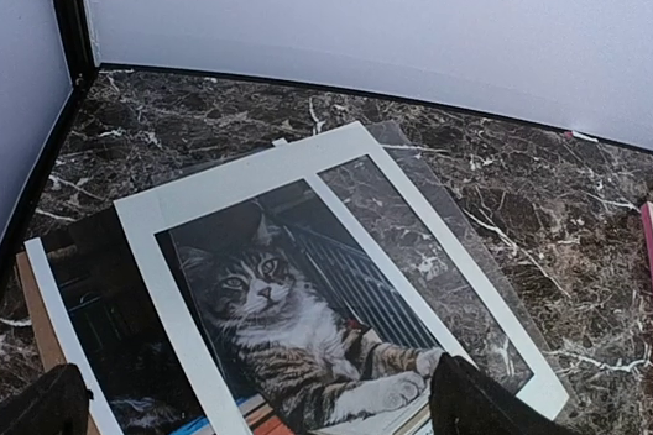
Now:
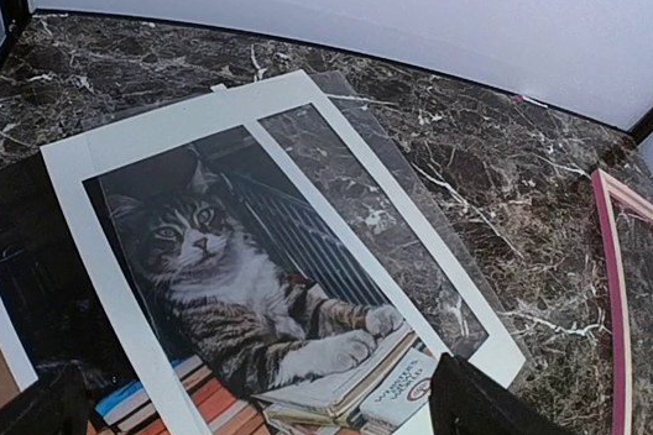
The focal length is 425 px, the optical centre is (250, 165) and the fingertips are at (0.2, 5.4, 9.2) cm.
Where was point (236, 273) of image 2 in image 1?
[297, 320]
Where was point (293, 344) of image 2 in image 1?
[348, 384]
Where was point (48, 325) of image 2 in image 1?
[123, 366]
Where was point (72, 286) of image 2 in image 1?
[145, 330]
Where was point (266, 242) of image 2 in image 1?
[325, 291]
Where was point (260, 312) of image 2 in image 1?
[318, 355]
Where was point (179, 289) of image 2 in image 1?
[245, 334]
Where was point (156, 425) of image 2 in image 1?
out of view
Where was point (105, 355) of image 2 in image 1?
[175, 393]
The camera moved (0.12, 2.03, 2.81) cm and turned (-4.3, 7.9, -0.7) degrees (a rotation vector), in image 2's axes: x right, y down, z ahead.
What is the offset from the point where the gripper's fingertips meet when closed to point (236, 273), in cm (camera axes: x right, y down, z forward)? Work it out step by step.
In image 1: (297, 320)
Lens distortion: too large to triangulate
Estimated depth ≈ 32.5 cm
Right of the camera = (x - centre x) × depth / focal length = (236 - 250) × 32.5 / 425 = -1.1 cm
Down from the camera = (y - centre y) × depth / focal length = (273 - 165) × 32.5 / 425 = 8.3 cm
Offset = (right, down, depth) - fingertips = (-1.1, 8.3, 32.5) - (0.2, 5.4, 9.2) = (-1.3, 2.9, 23.3) cm
Between the fingers? no
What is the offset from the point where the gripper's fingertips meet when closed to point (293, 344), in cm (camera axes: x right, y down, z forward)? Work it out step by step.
In image 1: (348, 384)
Lens distortion: too large to triangulate
Estimated depth ≈ 29.9 cm
Right of the camera ≈ 3.3 cm
Down from the camera ≈ 13.4 cm
Offset = (right, down, depth) - fingertips = (3.3, 13.4, 29.9) - (0.2, 5.4, 9.2) = (3.1, 8.0, 20.7) cm
Between the fingers? no
